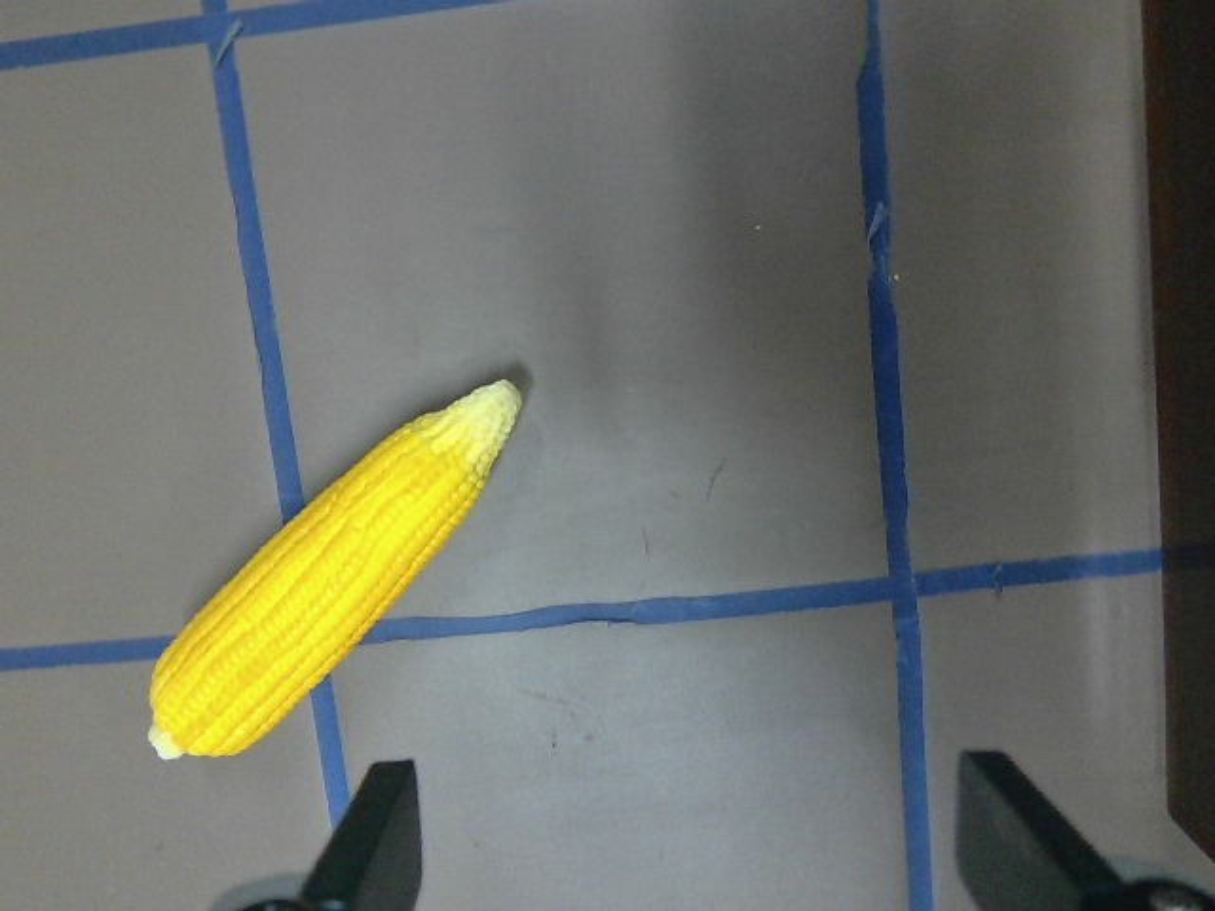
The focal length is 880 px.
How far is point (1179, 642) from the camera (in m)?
0.351
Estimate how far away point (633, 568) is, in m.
0.359
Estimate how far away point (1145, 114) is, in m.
0.322
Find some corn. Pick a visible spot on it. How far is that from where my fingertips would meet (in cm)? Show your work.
Where the fingertips would meet: pixel (680, 774), depth ≈ 16.0 cm
Corn: pixel (327, 577), depth ≈ 31.9 cm
Ahead = object depth − fingertip depth = 31.9 − 16.0 = 15.9 cm
Right of the fingertips ≈ -11.6 cm
Down from the fingertips ≈ -1.4 cm
Straight-line distance = √(ahead² + right² + down²) = √(15.9² + (-11.6)² + (-1.4)²) = 19.7 cm
